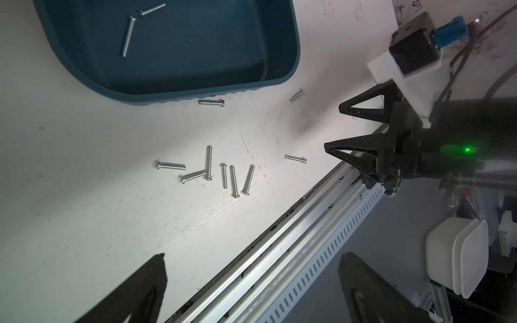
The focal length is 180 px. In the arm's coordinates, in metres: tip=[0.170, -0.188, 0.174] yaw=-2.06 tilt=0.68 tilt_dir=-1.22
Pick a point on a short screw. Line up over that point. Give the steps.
Short screw: at (232, 168)
Going straight down, the gripper lands at: (196, 202)
Offset right in the image ~ 0.050 m
Offset up in the image ~ 0.041 m
Image right, in the arm's axes = (cos(yaw), sin(yaw)) = (cos(-2.06), sin(-2.06)) = (-0.470, -0.883)
Image up, in the arm's axes = (-sin(yaw), cos(yaw)) = (0.883, -0.470)
Move = offset right * image right + offset up * image up = 0.050 * (-0.470, -0.883) + 0.041 * (0.883, -0.470) = (0.013, -0.063) m
New position = tip + move = (0.170, -0.188) + (0.013, -0.063) = (0.183, -0.251) m
Distance to move = sqrt(0.013**2 + (-0.063)**2) = 0.064 m
Already lined up (within 0.02 m)? 0.064 >= 0.02, so no
